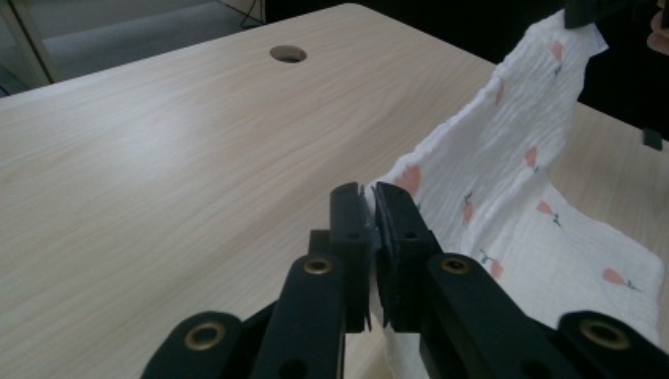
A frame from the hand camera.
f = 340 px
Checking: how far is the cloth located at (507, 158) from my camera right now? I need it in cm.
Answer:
Around 23.8 cm
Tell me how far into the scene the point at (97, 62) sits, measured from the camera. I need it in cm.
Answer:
Around 143.9 cm
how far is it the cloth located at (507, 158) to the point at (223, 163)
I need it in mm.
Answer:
Around 227 mm
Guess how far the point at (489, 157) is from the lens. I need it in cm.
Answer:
Around 22.1 cm
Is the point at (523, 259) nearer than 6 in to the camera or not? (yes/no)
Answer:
No
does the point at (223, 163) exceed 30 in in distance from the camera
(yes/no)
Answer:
No
